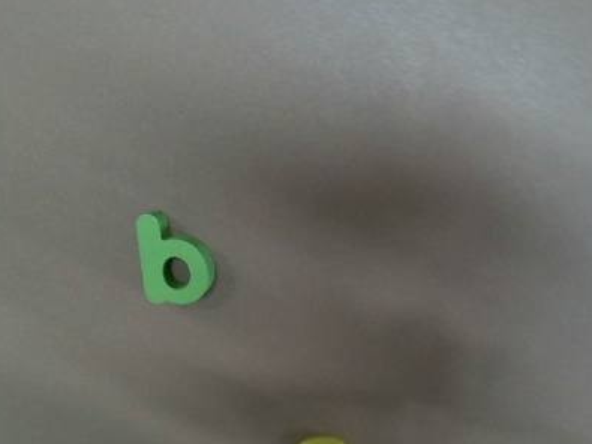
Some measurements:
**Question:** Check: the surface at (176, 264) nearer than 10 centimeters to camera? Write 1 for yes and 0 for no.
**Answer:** 0

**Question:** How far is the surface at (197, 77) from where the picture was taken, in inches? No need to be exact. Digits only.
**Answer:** 8

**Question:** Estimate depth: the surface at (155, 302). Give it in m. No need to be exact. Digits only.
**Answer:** 0.22

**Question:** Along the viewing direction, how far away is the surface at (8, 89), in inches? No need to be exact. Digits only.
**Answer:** 9

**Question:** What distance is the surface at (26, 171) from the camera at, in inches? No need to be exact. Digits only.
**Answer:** 9

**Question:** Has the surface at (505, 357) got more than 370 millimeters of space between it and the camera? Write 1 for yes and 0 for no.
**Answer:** 0

